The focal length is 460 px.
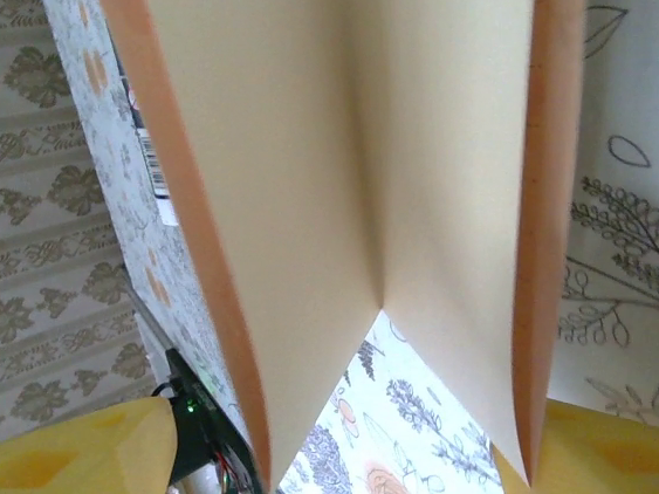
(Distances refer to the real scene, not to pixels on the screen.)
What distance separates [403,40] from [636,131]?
0.038 metres

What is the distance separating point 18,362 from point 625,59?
0.744 m

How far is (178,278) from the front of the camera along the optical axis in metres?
0.361

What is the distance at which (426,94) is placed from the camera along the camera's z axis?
0.235 feet

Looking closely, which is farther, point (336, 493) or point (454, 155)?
point (336, 493)

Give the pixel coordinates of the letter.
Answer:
(301, 173)

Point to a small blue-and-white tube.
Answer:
(151, 156)

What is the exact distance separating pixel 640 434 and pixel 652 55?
5.8 centimetres

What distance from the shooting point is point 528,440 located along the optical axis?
7.5cm

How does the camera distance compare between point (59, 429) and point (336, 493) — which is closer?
point (59, 429)

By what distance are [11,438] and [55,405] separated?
6.7cm

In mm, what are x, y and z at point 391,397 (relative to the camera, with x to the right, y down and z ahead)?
(21, 51, 155)

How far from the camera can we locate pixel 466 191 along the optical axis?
7.1cm

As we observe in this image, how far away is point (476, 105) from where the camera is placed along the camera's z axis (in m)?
0.063

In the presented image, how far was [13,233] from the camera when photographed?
0.566 m

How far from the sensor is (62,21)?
403mm

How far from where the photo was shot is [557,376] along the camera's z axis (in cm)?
9.6

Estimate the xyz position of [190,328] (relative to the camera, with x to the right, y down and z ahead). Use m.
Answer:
(-0.118, 0.069, 0.387)

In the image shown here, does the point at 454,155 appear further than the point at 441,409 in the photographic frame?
No
